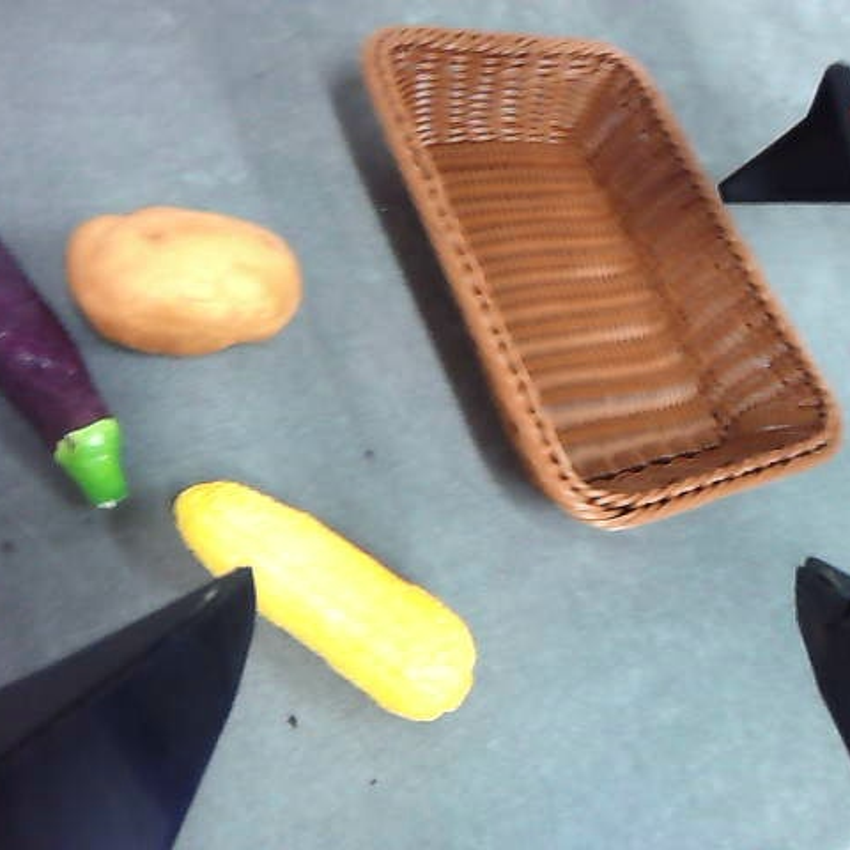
Cam-frame end effector up/down to face the yellow pepper-like vegetable at (324, 597) ... Down
lateral move to align with the yellow pepper-like vegetable at (324, 597) ... Left 7.6cm
jaw tips to the yellow pepper-like vegetable at (324, 597) forward along the approach axis ... 14.6cm
